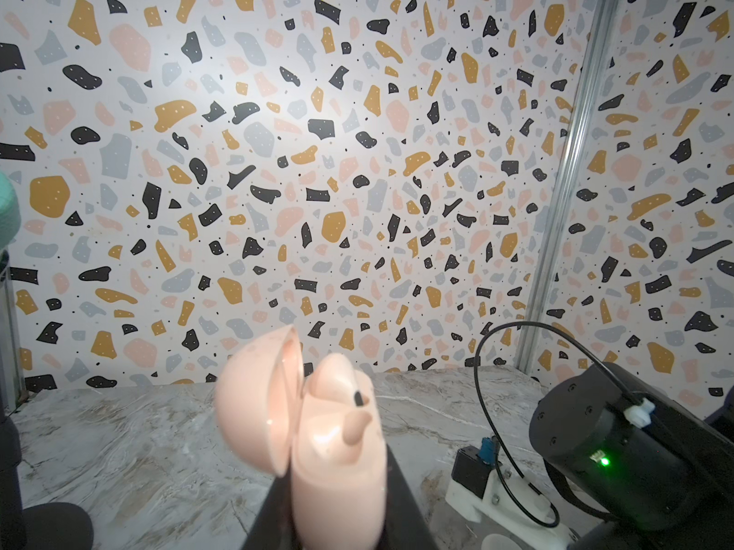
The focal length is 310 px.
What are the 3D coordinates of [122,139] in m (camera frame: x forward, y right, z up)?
(0.495, -0.417, 0.215)

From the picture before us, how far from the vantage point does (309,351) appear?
28.27 inches

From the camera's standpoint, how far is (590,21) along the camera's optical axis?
2.733ft

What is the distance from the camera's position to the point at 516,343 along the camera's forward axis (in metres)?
0.968

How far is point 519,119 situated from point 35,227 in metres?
1.024

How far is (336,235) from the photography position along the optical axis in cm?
69.0

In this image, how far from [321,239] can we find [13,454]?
0.536 meters

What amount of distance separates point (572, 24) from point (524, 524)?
39.21 inches

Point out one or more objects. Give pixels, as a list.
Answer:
- pink charging case [334, 466]
- seated earbud [338, 381]

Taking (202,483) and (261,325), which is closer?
(202,483)

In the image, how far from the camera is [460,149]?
0.767m

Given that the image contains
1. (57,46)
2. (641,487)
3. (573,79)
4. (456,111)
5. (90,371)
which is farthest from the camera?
(573,79)

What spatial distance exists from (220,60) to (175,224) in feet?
0.926

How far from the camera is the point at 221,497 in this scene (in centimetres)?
36.9

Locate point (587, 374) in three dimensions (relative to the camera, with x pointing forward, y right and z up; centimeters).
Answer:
(21.5, 14.3, -6.1)

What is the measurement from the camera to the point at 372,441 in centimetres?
6.8

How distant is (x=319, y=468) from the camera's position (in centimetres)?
6.1

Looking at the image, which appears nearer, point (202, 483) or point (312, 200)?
point (202, 483)
